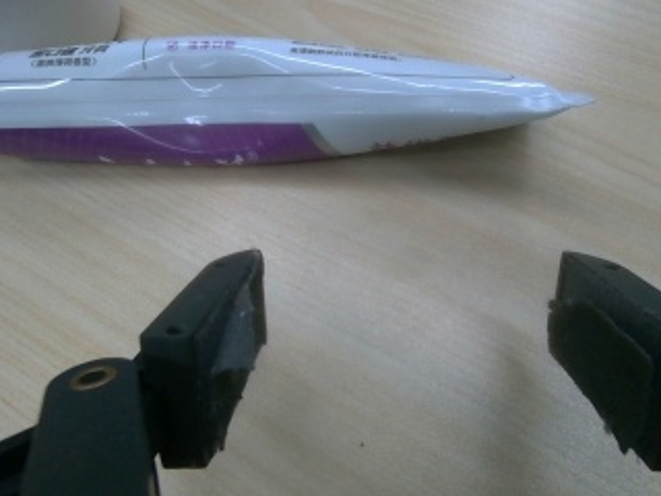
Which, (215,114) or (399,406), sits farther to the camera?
(215,114)

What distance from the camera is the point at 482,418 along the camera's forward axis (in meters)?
0.111

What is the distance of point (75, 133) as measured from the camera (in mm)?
139

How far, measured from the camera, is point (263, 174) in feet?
0.489

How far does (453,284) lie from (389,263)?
19 mm

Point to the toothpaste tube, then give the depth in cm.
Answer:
(242,106), 13.3 cm

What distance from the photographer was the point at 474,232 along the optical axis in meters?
0.134

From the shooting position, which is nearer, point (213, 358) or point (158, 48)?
point (213, 358)

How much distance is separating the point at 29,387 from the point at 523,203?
0.150 metres

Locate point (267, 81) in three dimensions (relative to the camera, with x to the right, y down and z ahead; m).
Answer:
(-0.018, -0.048, 0.130)

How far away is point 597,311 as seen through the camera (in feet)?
0.249

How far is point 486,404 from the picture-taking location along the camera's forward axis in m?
0.113

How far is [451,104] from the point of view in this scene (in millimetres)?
121

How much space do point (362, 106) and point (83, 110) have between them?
8.1 centimetres

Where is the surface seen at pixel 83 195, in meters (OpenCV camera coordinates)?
(-0.079, -0.017, 0.151)

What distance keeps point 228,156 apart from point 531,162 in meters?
0.098

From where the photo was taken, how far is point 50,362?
0.128 meters
